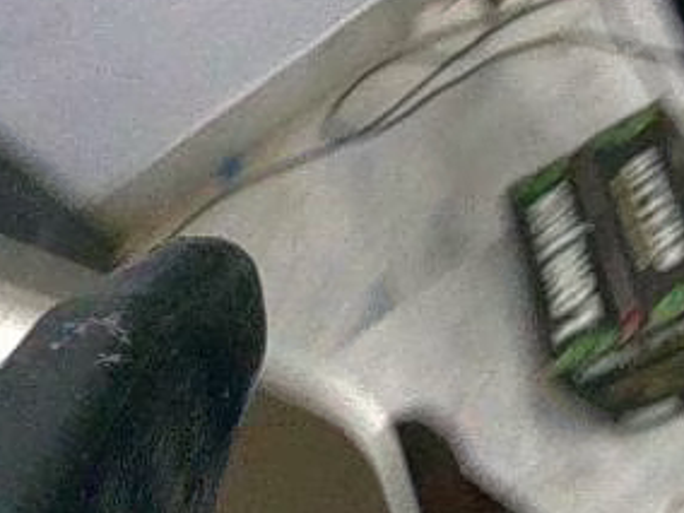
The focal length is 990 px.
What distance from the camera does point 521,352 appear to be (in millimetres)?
1023

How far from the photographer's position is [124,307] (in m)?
0.080

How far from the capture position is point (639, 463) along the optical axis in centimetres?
88.4

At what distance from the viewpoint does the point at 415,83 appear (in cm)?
138.1

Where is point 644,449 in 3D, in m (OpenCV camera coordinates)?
(0.283, 0.182, 0.888)

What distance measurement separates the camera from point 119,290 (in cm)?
8.3

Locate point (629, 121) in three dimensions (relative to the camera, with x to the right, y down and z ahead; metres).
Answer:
(0.274, -0.129, 0.901)

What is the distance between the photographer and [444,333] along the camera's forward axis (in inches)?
43.23

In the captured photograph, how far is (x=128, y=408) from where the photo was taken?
7.2cm

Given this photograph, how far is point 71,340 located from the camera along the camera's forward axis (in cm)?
7.5

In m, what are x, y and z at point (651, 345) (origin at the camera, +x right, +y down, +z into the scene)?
(0.261, 0.076, 0.798)

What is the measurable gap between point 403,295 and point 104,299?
1.093m

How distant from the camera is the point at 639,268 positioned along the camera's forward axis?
82.0 centimetres
